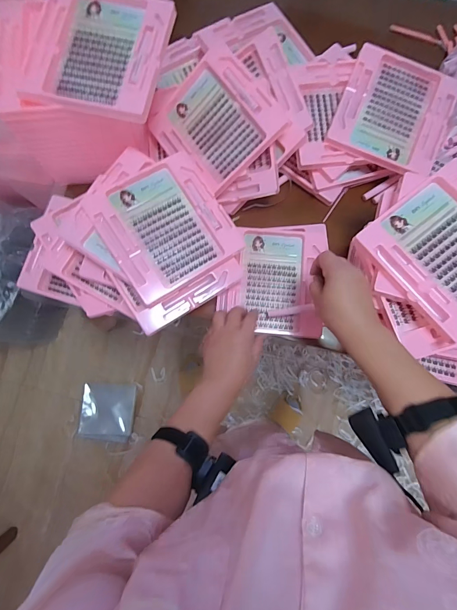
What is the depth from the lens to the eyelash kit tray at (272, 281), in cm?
61.2
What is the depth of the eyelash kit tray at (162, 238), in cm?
53.3
